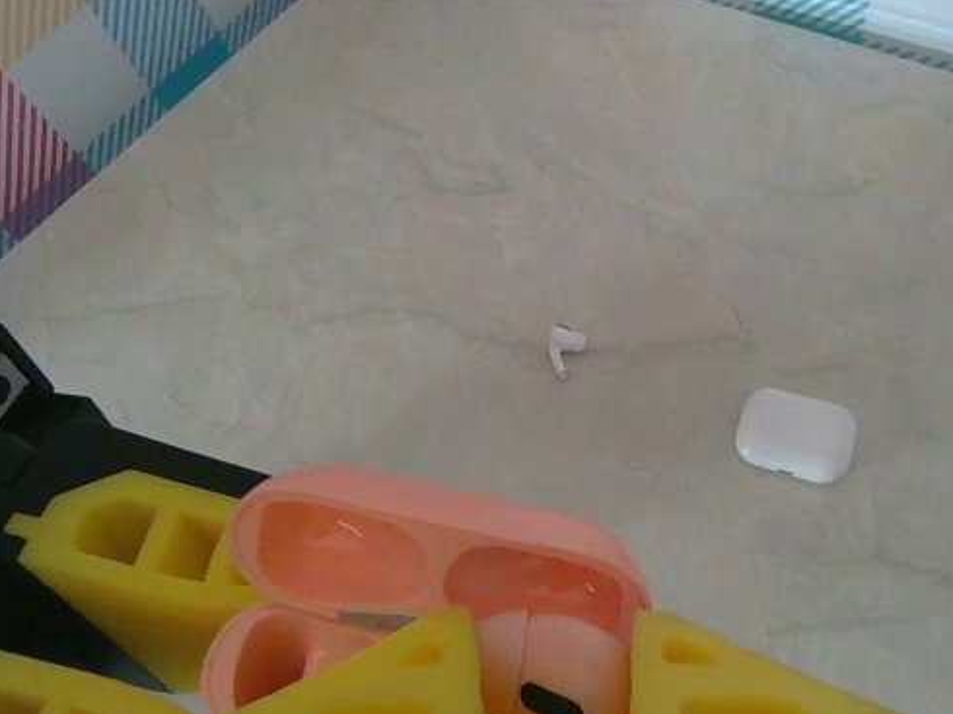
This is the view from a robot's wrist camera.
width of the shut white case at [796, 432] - 4.2 cm
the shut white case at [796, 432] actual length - 6.0 cm
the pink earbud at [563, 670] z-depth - 9.7 cm
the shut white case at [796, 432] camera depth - 40.2 cm
